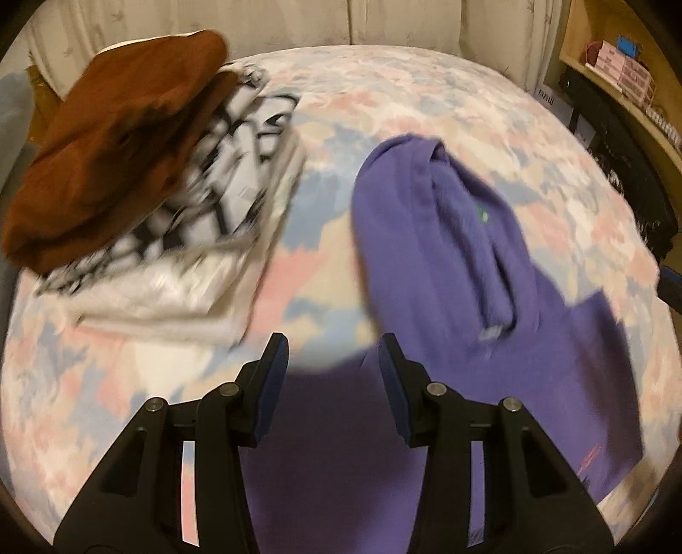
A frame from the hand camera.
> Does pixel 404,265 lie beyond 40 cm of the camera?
no
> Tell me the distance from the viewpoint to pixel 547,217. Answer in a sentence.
From where the picture was taken, pixel 547,217 is about 29.6 cm away.
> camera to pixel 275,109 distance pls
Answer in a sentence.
Pixel 275,109 lies at roughly 21.6 cm from the camera.
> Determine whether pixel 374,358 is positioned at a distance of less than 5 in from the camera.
no
